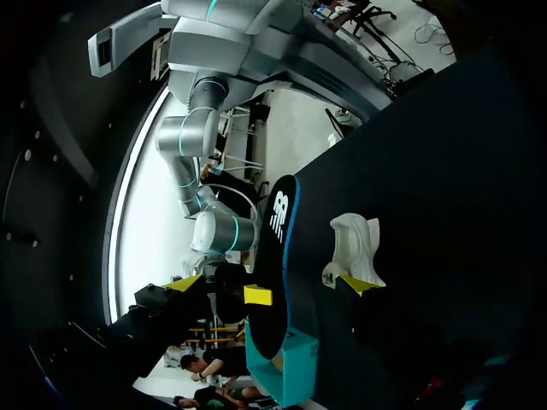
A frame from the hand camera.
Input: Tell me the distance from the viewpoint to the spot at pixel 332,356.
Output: about 0.409 metres
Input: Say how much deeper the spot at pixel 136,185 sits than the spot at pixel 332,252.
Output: about 2.144 metres
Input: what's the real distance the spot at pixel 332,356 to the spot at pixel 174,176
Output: about 0.797 metres
